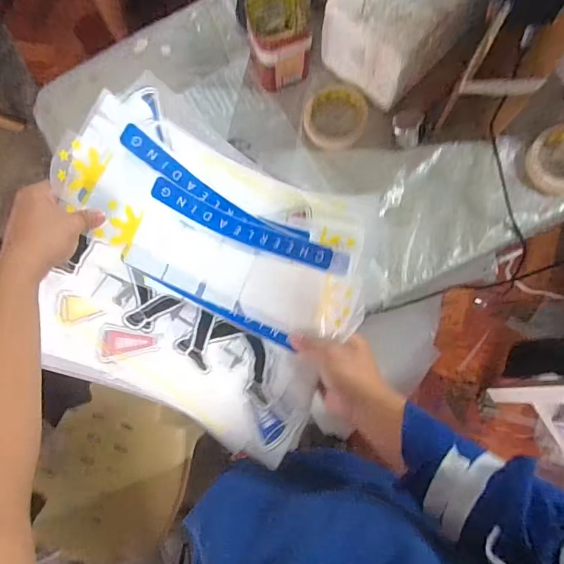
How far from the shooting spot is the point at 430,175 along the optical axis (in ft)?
2.243

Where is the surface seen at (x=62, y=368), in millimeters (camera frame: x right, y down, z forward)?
(-279, 110, 498)

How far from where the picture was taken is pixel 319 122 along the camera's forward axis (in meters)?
0.707

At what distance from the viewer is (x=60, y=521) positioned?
85.7 cm

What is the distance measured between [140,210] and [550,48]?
50.0cm

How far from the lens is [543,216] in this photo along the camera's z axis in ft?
2.194

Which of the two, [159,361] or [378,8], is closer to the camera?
[159,361]

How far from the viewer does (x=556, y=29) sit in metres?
0.535

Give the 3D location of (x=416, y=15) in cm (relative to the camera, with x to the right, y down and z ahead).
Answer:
(16.9, -34.1, 62.1)

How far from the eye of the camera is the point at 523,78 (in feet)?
1.881

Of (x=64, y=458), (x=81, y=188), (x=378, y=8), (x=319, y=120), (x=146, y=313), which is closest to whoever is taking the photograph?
(x=81, y=188)

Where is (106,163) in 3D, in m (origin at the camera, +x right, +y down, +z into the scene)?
(-0.202, -0.134, 0.483)

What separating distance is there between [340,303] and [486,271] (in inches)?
14.97

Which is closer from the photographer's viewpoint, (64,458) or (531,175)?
(531,175)

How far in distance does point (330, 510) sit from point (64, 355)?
36.1cm

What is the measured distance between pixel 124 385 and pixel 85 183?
0.258 meters

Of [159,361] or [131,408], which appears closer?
[159,361]

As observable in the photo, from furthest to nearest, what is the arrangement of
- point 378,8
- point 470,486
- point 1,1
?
1. point 1,1
2. point 378,8
3. point 470,486

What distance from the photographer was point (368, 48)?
0.635m

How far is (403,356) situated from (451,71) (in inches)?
19.66

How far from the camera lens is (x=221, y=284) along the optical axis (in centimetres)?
55.2

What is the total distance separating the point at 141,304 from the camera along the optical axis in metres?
0.538

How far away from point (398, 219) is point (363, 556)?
0.480 metres
